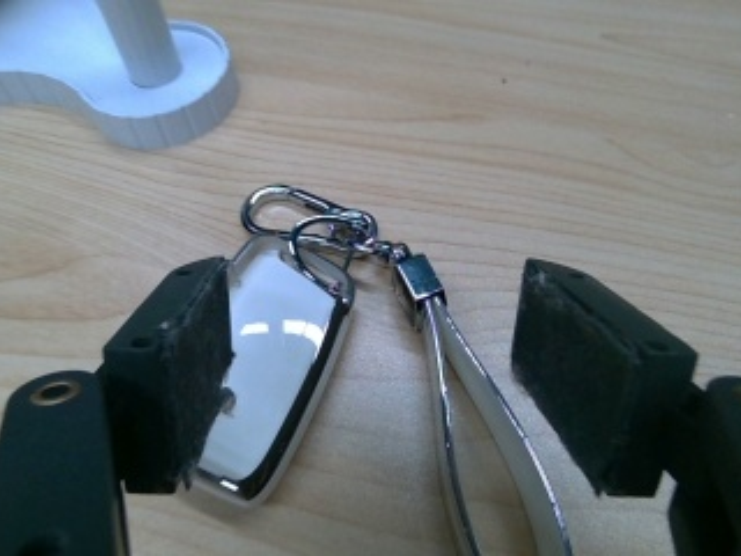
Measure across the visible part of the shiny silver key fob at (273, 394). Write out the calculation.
True size ≈ 6.1 cm
Edge pixels: (256, 504), (294, 266)
Size in pixels = √((294 − 256)² + (504 − 266)²) = 241 px
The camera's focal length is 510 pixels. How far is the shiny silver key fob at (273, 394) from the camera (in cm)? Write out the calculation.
Depth = focal length × true size ÷ size in pixels = 510 × 6.1 ÷ 241 = 12.9 cm
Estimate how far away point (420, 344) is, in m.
0.142
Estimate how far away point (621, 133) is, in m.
0.180
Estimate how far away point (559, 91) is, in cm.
19.3
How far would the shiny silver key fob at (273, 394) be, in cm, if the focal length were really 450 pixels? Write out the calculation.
Depth = focal length × true size ÷ size in pixels = 450 × 6.1 ÷ 241 = 11.4 cm
